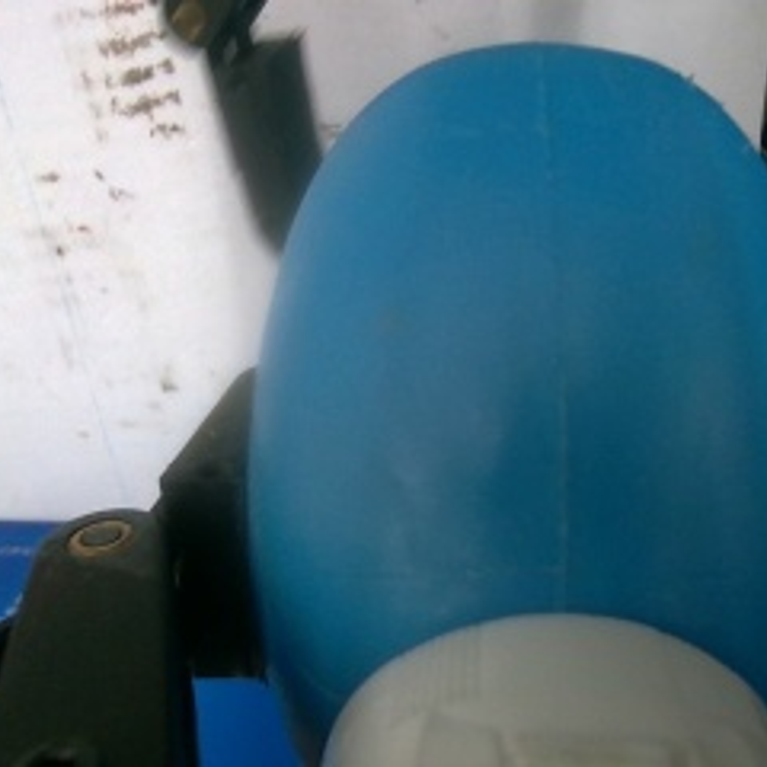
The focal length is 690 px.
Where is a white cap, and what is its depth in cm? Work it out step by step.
Pixel: (528, 691)
Edge pixels: (359, 690), (749, 690)
Span in the image = 749 - 359 = 390 px
Physical span: about 3.3 cm
Distance = focal length * physical span / span in the image = 690 * 3.3 / 390 = 5.8 cm
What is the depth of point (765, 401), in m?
0.068
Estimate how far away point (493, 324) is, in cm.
6.8
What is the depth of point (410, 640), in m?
0.066
